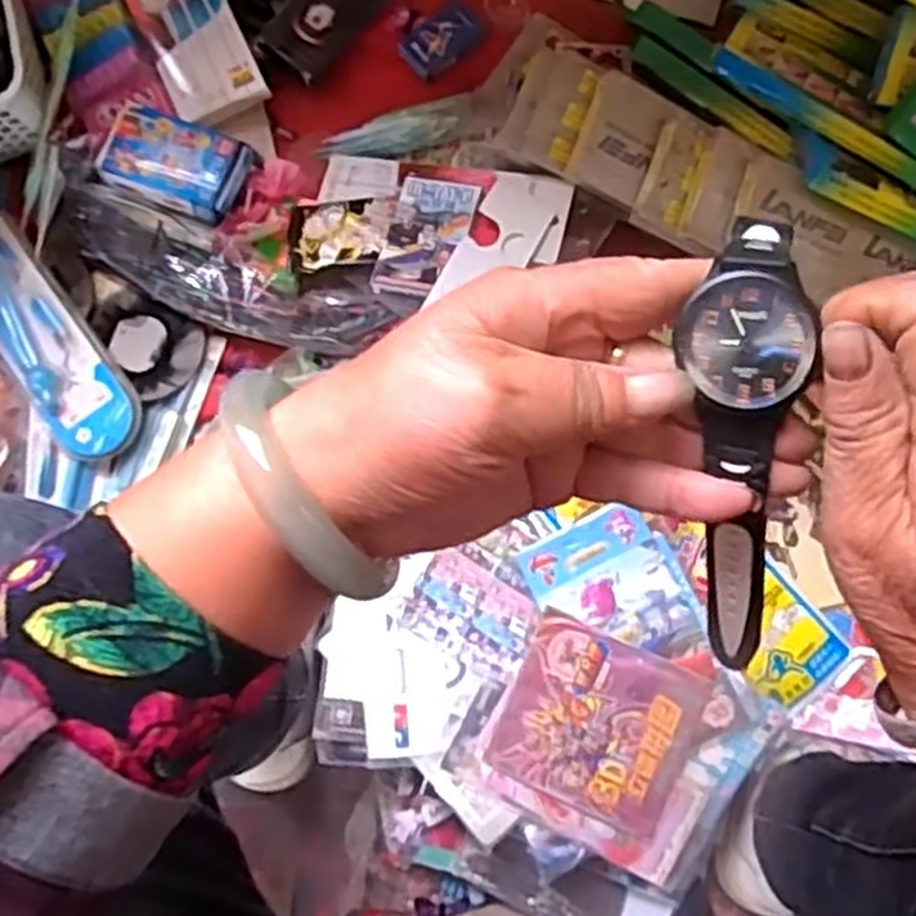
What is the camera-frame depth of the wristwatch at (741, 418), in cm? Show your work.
Edge pixels: (744, 219), (744, 672)
True span parallel to the image plane ~ 13.6 cm
Span in the image = 672 - 219 = 453 px
Focal length ~ 940 px
Distance from the camera = focal length * true span / span in the image = 940 * 13.6 / 453 = 28.2 cm
